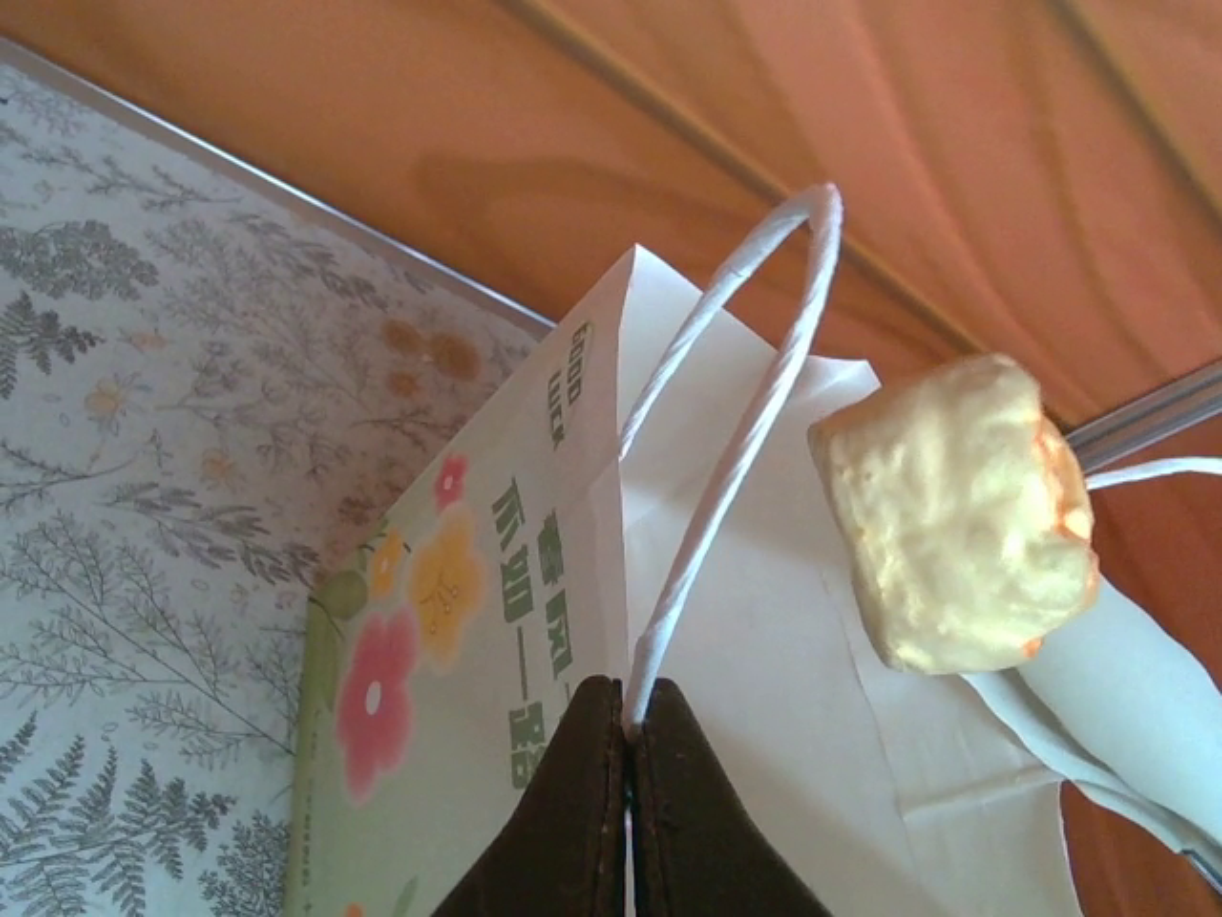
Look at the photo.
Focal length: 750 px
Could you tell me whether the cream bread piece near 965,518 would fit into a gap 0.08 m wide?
Yes
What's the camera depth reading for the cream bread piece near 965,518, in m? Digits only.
0.131
